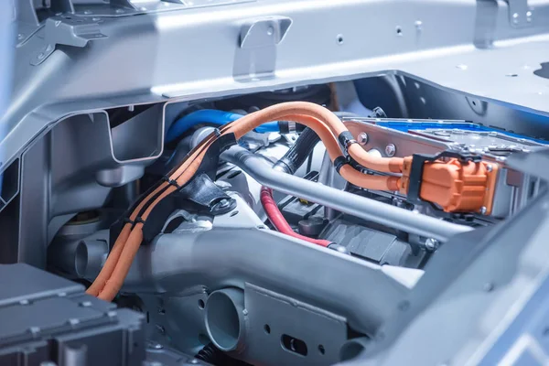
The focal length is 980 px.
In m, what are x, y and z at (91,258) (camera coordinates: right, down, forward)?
(-0.51, 0.21, 2.75)

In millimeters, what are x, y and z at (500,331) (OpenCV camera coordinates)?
(367, 242, 1595)

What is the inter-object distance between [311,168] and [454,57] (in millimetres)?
690

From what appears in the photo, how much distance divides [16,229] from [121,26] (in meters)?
0.61

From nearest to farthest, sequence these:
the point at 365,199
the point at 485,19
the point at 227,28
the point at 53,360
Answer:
1. the point at 53,360
2. the point at 365,199
3. the point at 227,28
4. the point at 485,19

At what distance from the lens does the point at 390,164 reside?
2.40 meters

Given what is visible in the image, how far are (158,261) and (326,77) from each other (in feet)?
2.59

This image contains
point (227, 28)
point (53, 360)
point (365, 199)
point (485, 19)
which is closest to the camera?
point (53, 360)

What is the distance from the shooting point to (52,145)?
265 cm

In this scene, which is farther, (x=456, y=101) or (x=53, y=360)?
(x=456, y=101)

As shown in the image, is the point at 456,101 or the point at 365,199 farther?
the point at 456,101

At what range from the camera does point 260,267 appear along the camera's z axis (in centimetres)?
244

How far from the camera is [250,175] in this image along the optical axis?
271 cm

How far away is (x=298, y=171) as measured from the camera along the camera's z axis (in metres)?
3.01

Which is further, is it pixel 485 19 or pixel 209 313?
pixel 485 19

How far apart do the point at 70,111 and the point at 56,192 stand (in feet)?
1.09

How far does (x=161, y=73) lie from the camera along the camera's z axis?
8.89ft

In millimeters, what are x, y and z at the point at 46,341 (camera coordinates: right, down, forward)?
(-434, 302, 1863)

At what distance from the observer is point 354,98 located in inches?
130

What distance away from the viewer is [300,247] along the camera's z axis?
239cm

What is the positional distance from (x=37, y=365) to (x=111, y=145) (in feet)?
2.89

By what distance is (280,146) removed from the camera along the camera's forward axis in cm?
305

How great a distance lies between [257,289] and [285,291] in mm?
82
